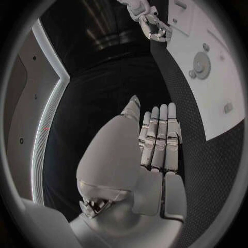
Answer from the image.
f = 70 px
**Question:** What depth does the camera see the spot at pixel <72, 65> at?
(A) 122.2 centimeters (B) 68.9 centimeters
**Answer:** (A) 122.2 centimeters

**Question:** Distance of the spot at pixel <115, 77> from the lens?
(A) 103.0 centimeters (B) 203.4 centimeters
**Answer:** (A) 103.0 centimeters

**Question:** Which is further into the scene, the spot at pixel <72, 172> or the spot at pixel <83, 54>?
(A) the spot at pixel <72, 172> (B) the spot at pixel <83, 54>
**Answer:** (B) the spot at pixel <83, 54>

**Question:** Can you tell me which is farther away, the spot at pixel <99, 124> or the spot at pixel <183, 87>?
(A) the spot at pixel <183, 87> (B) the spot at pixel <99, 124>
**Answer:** (B) the spot at pixel <99, 124>

